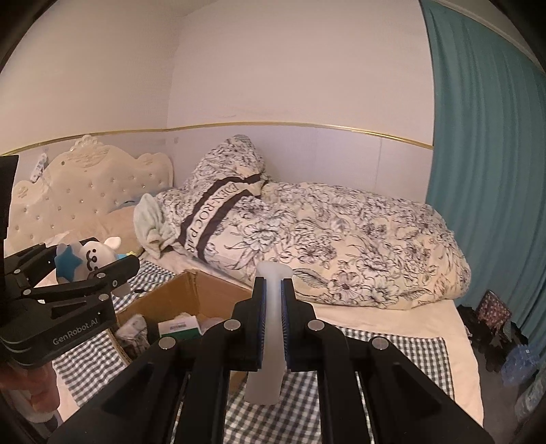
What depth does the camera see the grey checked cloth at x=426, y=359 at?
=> 13.8 in
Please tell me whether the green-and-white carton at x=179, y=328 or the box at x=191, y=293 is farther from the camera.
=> the box
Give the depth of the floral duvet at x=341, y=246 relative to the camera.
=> 25.3 in
